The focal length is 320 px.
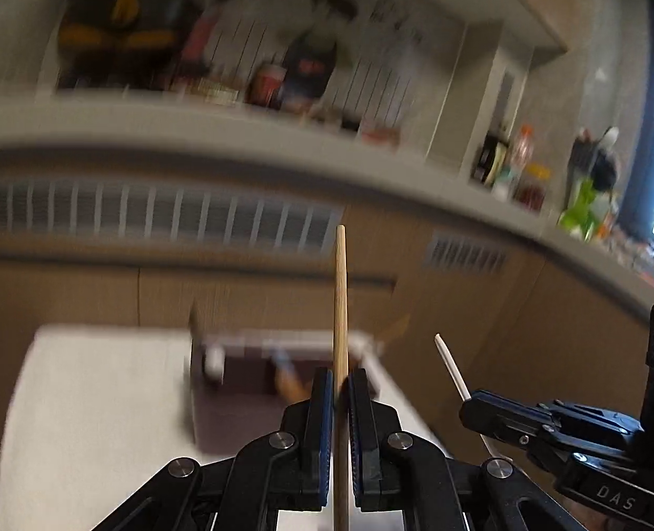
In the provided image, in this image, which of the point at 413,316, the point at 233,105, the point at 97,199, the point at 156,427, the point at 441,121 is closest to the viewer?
the point at 156,427

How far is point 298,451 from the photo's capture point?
0.082 m

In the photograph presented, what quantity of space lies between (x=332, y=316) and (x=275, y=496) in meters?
0.504

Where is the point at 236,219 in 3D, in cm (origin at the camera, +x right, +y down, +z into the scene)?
(-12.2, -6.3, 42.6)

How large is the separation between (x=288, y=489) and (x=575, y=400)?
835 mm

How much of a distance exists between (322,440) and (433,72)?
1.267 metres

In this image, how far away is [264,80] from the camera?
0.767 m

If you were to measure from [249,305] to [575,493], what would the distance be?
18.64 inches

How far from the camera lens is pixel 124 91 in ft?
1.510

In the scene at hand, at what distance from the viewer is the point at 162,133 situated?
31.7cm

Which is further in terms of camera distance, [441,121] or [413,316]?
[441,121]

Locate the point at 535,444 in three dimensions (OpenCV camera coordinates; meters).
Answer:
(0.104, 0.087, 0.118)

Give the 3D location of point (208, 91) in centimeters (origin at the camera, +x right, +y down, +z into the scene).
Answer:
(-34.0, -50.2, 78.9)

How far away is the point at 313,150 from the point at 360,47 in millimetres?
755

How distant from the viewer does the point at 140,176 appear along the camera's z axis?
0.348 m

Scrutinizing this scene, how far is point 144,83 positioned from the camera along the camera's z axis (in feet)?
1.560

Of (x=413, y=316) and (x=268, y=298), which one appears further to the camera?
(x=413, y=316)

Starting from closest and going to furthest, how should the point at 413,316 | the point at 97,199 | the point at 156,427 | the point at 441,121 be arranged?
the point at 156,427 → the point at 97,199 → the point at 413,316 → the point at 441,121

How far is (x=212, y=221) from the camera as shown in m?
0.413

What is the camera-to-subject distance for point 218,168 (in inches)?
15.21

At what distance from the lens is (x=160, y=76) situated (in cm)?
51.1

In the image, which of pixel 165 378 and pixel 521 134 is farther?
pixel 521 134

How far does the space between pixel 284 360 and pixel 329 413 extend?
0.238 metres
